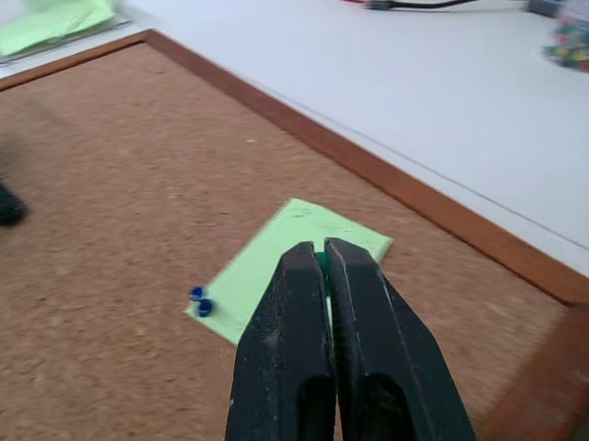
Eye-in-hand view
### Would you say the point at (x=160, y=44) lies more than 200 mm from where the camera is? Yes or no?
yes

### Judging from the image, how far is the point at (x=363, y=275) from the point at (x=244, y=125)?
184 mm

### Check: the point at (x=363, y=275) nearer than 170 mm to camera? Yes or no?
yes

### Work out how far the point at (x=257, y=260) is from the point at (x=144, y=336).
54 mm

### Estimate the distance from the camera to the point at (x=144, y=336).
149 mm

